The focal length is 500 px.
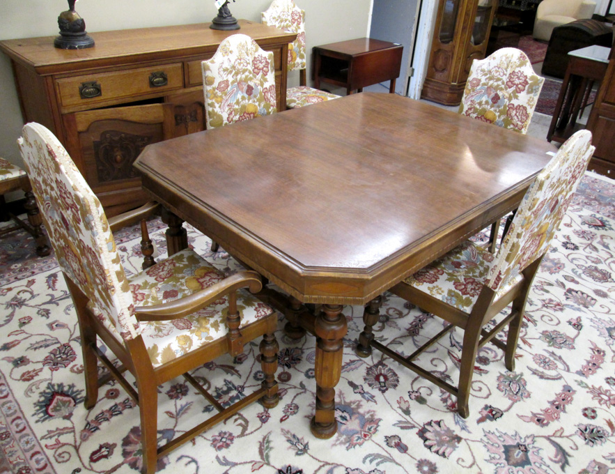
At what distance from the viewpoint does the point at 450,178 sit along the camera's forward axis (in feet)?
5.70

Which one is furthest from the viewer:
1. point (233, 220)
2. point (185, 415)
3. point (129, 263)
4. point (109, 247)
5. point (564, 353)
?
point (129, 263)

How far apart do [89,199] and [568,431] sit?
5.62 ft

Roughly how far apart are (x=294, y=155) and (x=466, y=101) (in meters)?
1.09

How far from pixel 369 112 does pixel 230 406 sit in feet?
4.66

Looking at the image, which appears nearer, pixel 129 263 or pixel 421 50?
pixel 129 263

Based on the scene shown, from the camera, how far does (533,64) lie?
606cm

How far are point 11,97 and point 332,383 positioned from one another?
225 cm

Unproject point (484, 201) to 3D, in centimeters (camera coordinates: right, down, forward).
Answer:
(57, -11, 161)

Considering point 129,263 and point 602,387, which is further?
point 129,263

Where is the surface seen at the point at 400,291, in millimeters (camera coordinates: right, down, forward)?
(328, 192, 1768)

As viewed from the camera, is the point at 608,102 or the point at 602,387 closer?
the point at 602,387

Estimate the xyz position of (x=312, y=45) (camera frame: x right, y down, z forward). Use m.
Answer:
(0.04, -1.49, 3.93)

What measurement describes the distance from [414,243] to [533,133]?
3.37 meters

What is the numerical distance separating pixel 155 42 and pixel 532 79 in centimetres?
186

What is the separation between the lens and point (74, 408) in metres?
1.75

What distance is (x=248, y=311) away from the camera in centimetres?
156

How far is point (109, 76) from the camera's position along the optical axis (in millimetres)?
2393

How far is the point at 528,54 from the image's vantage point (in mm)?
6496

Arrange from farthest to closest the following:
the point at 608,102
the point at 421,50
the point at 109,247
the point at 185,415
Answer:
the point at 421,50
the point at 608,102
the point at 185,415
the point at 109,247

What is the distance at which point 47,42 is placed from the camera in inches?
97.0

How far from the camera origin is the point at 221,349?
1510 millimetres

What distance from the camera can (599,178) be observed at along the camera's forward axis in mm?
3572
